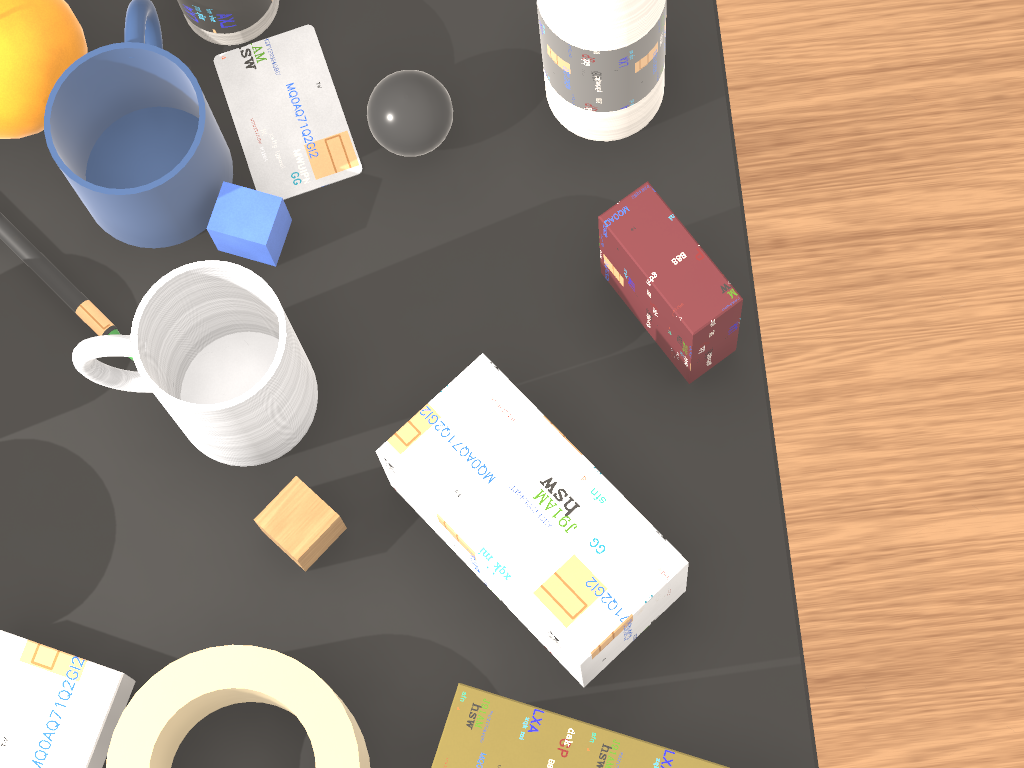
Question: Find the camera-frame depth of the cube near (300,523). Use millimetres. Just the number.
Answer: 1128

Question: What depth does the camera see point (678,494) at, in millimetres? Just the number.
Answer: 1152

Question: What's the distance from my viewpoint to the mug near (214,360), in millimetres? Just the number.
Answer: 1177

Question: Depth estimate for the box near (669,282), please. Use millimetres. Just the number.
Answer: 1090

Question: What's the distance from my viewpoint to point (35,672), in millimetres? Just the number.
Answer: 1117

